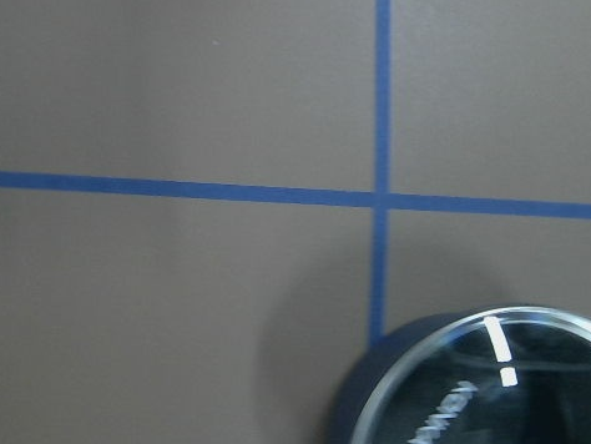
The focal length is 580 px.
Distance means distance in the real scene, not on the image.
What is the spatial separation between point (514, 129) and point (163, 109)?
231 mm

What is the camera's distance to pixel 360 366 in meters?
0.355

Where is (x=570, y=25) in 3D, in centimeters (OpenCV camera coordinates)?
(18.9, -13.5, 41.2)

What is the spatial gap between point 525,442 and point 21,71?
383 millimetres

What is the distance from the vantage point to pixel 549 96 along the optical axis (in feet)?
1.322

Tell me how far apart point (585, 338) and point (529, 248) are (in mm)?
85

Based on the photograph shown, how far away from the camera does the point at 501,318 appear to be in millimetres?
304

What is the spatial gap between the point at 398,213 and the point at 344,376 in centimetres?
10.9

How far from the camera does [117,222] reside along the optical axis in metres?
0.354

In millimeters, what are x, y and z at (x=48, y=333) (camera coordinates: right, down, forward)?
(-149, 67, 340)

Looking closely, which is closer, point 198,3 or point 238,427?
point 238,427

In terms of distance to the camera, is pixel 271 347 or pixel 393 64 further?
pixel 393 64

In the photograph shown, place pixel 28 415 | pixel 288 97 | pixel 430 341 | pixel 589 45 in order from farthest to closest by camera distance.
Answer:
pixel 589 45 → pixel 288 97 → pixel 28 415 → pixel 430 341

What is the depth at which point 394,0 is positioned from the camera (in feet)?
1.304

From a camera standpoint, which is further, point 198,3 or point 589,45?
point 589,45

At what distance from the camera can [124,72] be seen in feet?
1.203

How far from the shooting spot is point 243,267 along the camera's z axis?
0.361m

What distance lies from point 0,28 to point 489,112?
1.049 feet

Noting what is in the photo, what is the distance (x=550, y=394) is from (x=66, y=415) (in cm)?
28.7

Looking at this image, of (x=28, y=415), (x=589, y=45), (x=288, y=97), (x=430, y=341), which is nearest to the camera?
(x=430, y=341)

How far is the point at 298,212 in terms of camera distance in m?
0.370

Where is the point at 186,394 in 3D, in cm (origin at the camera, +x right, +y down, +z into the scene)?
(-6.7, 10.5, 34.6)

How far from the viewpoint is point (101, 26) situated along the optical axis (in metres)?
0.369
